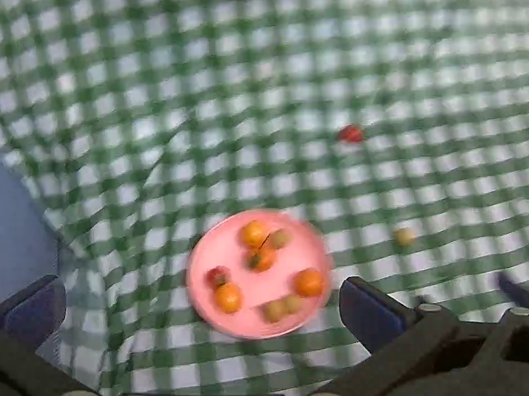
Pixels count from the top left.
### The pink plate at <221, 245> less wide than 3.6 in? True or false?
false

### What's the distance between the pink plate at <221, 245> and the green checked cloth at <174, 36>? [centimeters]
37.2 cm

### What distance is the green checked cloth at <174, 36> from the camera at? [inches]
28.1 in

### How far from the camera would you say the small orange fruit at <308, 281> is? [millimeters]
539 mm

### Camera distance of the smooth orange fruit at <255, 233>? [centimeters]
59.9 cm

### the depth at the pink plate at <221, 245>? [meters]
0.613 m

